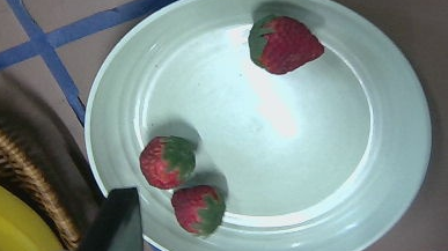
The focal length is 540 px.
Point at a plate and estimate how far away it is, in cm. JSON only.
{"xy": [336, 139], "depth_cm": 32.5}
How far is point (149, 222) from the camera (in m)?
0.35
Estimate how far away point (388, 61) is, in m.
0.29
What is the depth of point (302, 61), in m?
0.28
